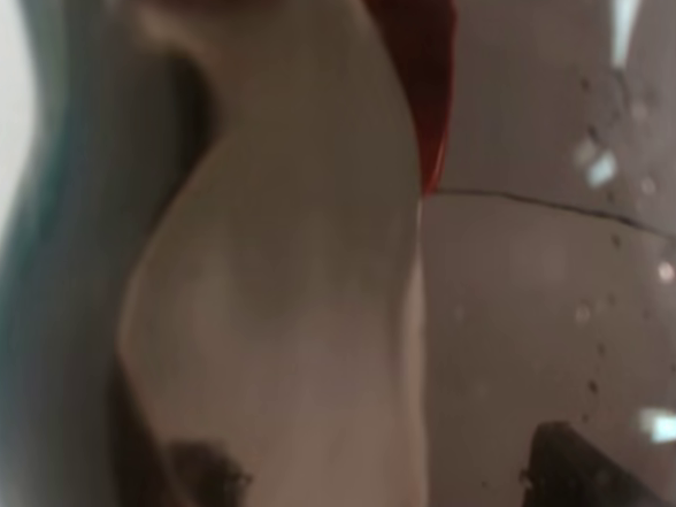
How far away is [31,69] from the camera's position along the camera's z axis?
21.8 cm

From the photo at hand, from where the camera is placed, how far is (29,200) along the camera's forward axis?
0.732ft

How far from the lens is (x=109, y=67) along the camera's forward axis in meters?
0.24

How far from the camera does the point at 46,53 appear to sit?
22.2cm

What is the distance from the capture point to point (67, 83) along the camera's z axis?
22.9cm

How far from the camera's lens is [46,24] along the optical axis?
0.722 ft
